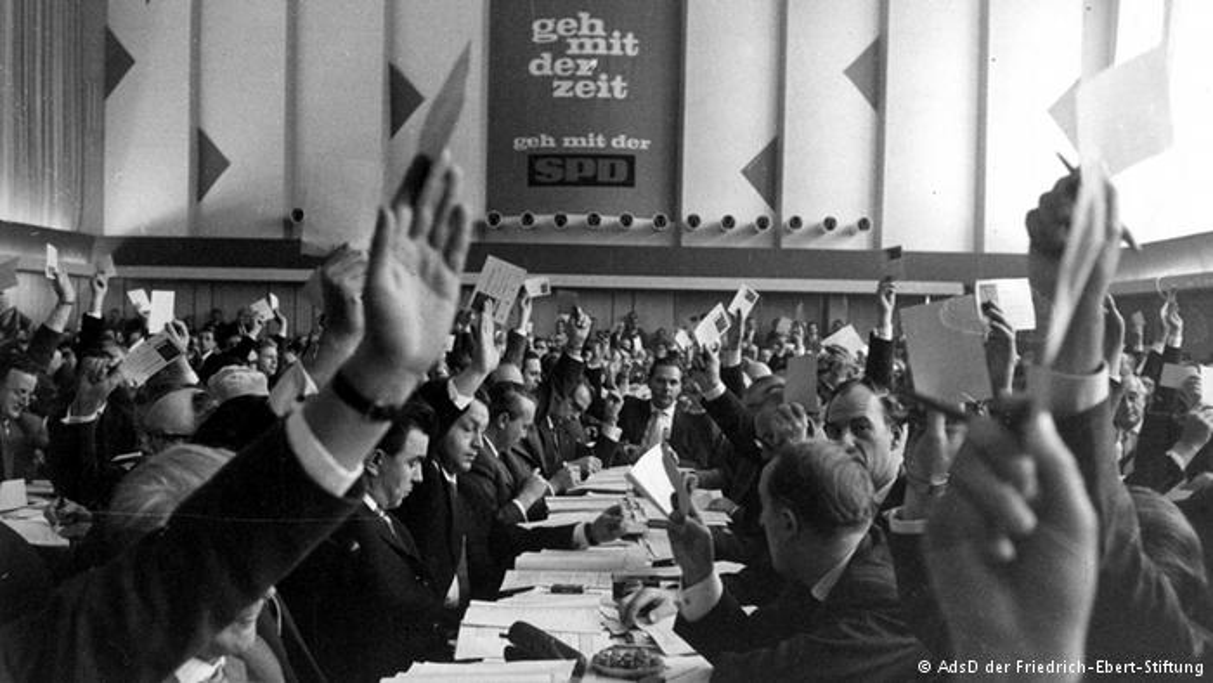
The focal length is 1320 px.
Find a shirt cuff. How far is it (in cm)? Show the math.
Location: (317, 458)
Edge pixels: (286, 418), (347, 489)
Apparent size = √((347 − 286)² + (489 − 418)²) = 94 px
True size ≈ 8.7 cm
Distance = focal length × true size / apparent size = 1320 × 8.7 / 94 = 122.2 cm
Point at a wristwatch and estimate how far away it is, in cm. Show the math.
Location: (363, 401)
Edge pixels: (331, 382), (394, 420)
Apparent size = √((394 − 331)² + (420 − 382)²) = 74 px
True size ≈ 6.7 cm
Distance = focal length × true size / apparent size = 1320 × 6.7 / 74 = 119.5 cm
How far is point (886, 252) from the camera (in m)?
1.618
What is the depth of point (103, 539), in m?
1.547
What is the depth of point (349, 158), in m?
1.526
